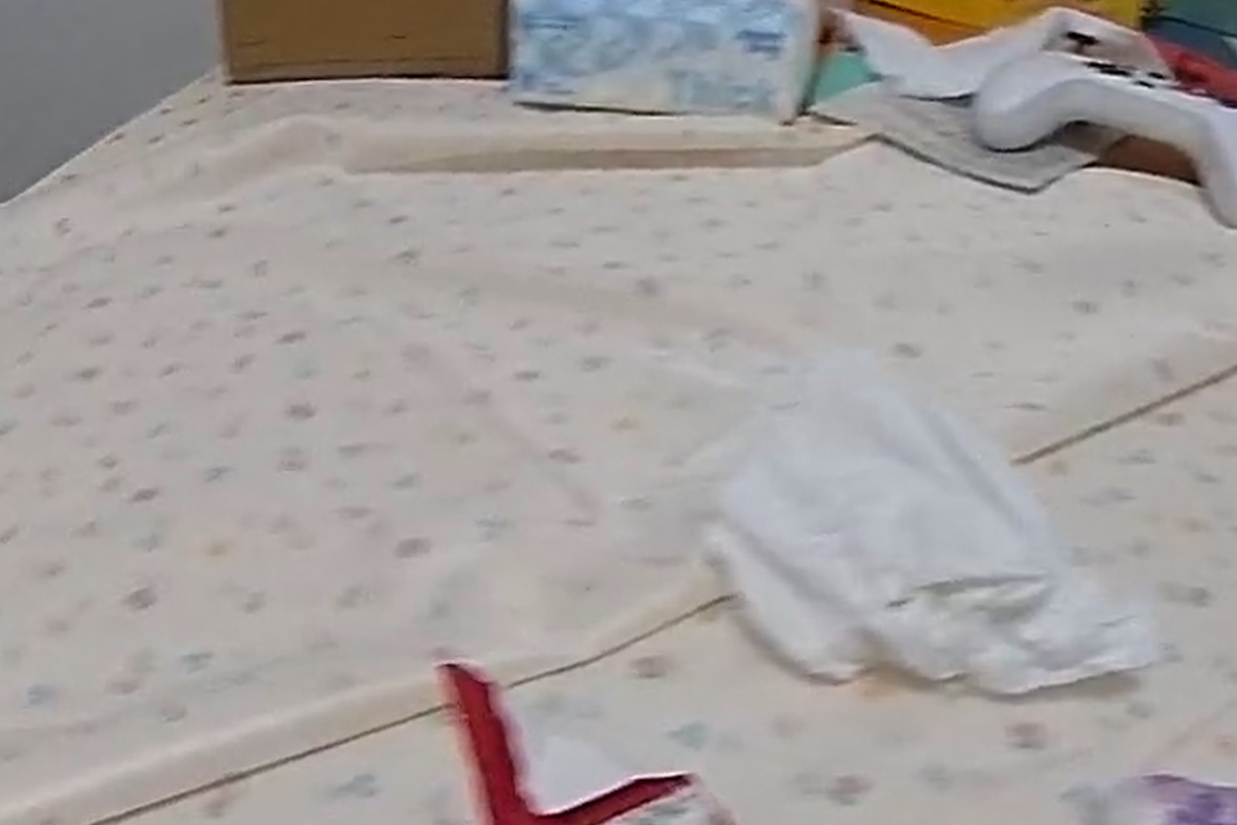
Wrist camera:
The side of the image the white controller must move toward to reach the tissue box @ 671,23 is the left.
Pushing the crumpled white tissue to the tissue box @ 671,23 moves it, in depth from the camera, farther
toward the red-and-white torn wrapper, the camera-relative depth direction for the tissue box @ 671,23: closer
The photo shows the crumpled white tissue, relative to the red-and-white torn wrapper, on the right.
In image terms, the vertical direction the crumpled white tissue must move to reach the white controller is up.
The crumpled white tissue is the target; the vertical direction the red-and-white torn wrapper needs to travel in the image is up.
depth from camera, the crumpled white tissue vs the white controller: closer
